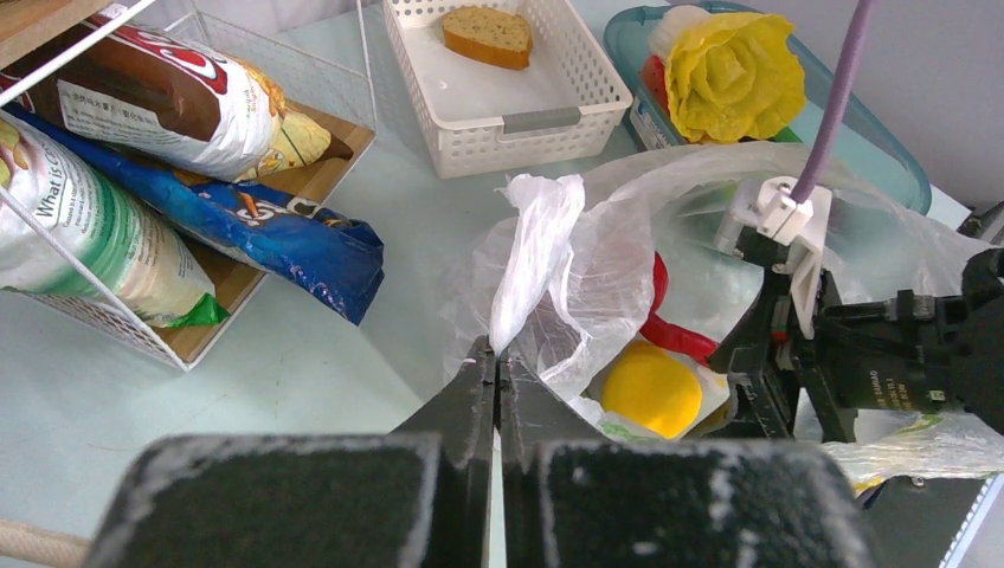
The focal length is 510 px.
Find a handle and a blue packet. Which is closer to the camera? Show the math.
Handle: pixel (532, 121), depth ≈ 48.1 cm
Blue packet: pixel (281, 233), depth ≈ 35.6 cm
Comparison: 35.6 < 48.1
Closer: blue packet
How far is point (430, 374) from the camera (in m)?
0.42
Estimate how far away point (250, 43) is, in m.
0.61
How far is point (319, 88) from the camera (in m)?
0.58
